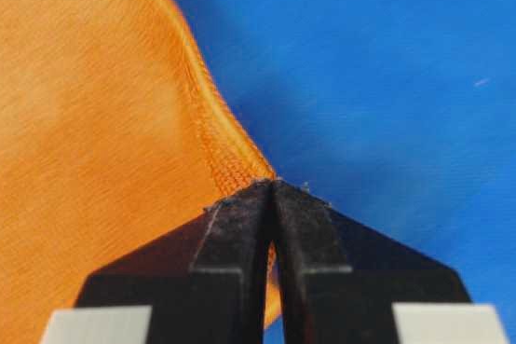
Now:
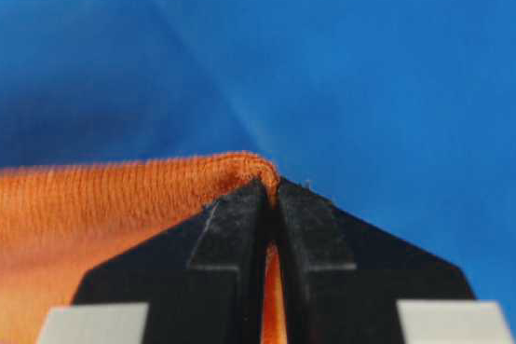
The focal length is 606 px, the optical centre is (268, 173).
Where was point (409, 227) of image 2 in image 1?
[279, 68]
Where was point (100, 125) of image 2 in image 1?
out of view
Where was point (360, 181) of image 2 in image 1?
[210, 21]
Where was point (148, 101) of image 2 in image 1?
out of view
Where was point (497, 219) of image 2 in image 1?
[392, 40]
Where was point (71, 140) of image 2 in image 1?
out of view
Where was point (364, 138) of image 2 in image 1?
out of view
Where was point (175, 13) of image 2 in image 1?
out of view
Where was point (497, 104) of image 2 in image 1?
out of view
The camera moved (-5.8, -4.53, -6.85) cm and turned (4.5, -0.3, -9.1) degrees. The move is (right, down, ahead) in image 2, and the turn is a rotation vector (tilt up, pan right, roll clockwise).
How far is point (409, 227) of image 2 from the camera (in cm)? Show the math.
In image 1: (279, 68)
Lens distortion: small
Without the rotation = (279, 68) rotated by (-4.5, 0.3, 9.1) degrees = (295, 120)
Shift in x = 295 − 409 = -114 px
Pixels from centre = 295 − 268 = 27 px
Depth = (focal length × move right − pixels from centre × move ahead) ÷ shift = (606 × (-5.8) − 27 × (-6.85)) ÷ (-114) = (-3514.8 − (-184.95)) ÷ (-114) = -3329.85 ÷ (-114) = 29.2 cm
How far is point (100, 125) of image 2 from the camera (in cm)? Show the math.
In image 1: out of view, so can't triangulate
Depth by eye ≈ 31.1 cm
